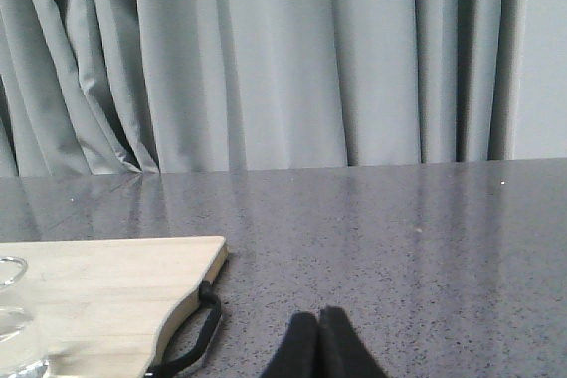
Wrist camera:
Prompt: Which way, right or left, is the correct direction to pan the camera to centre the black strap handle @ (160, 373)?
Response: Left

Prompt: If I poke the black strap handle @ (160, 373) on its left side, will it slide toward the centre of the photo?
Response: Yes

